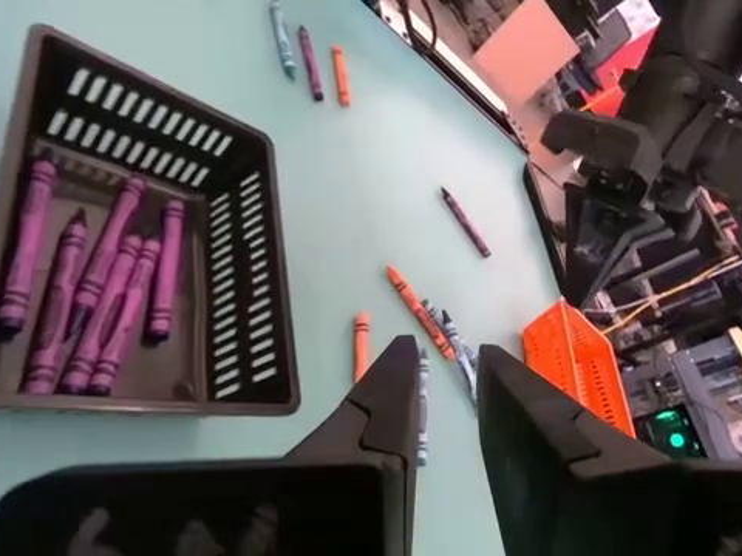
- Which direction, left or right as seen by the camera, moves the grey-blue crayon located at (285, 53) horizontally farther from the purple crayon located at (40, 369)?
- right
- If a scanner moves across this frame right to left, which of the orange crayon located at (398, 283) or the grey-blue crayon located at (285, 53) gets scanned earlier?
- the orange crayon
- After a 90-degree counterclockwise rotation of the image, is the purple crayon located at (40, 369) positioned below or above the orange crayon located at (398, 283)?
- below
- Compared with the left side of the image, does the right side show more or less of the orange slotted plastic bin located at (566, 348)?
- more
